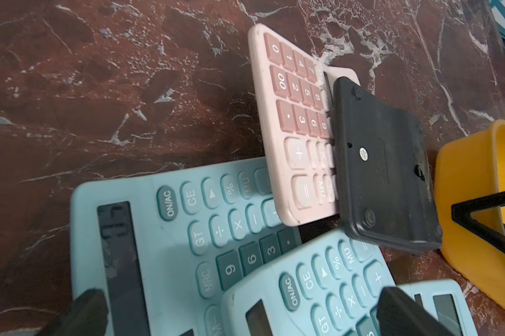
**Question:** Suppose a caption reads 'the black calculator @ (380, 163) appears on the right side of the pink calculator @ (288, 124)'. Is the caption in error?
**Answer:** no

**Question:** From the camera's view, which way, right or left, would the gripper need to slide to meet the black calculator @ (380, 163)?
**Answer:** right

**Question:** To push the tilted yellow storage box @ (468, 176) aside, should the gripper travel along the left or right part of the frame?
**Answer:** right

